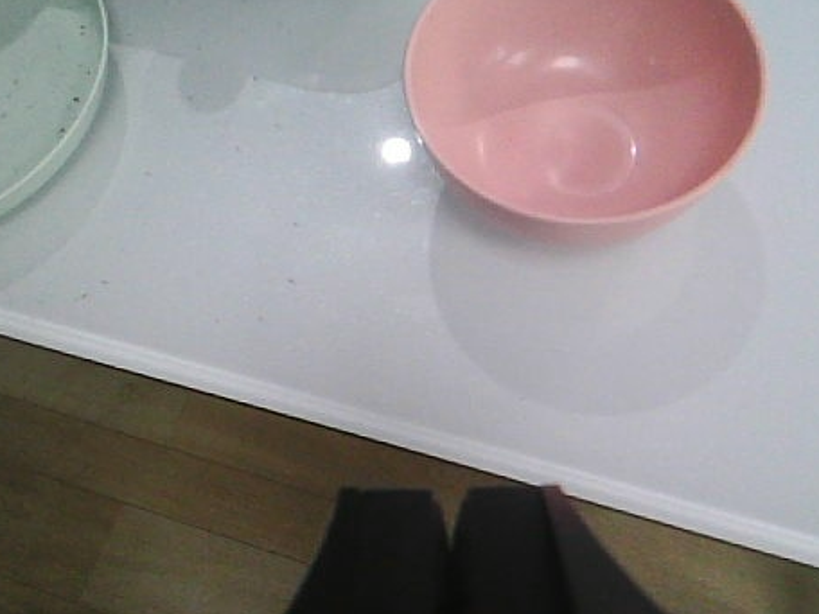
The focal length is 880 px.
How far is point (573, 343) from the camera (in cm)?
34.9
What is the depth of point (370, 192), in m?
0.383
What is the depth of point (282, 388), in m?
0.347
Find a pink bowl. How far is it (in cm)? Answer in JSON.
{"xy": [586, 72], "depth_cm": 38.7}
